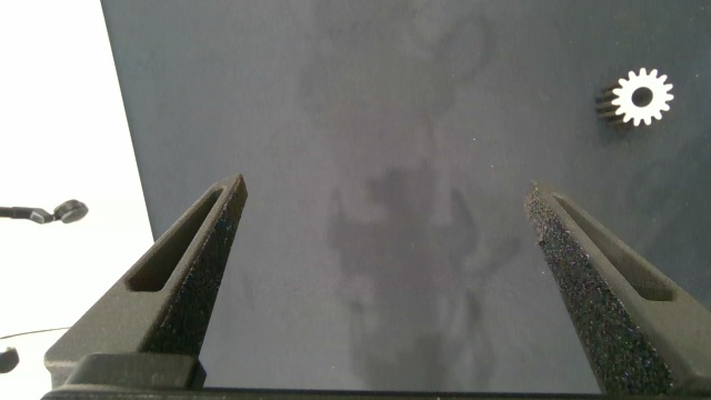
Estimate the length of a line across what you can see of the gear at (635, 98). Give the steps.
True span ≈ 3.9 cm
Edge pixels: (635, 75), (635, 126)
Span in the image = 126 − 75 = 51 px
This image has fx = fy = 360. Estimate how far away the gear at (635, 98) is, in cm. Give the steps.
Depth = focal length × true span ÷ span in the image = 360 × 3.9 ÷ 51 = 27.5 cm
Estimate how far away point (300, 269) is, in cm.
34.9
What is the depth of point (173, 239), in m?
0.091
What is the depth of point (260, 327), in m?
0.361
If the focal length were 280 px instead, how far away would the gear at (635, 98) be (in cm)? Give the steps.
Depth = focal length × true span ÷ span in the image = 280 × 3.9 ÷ 51 = 21.4 cm
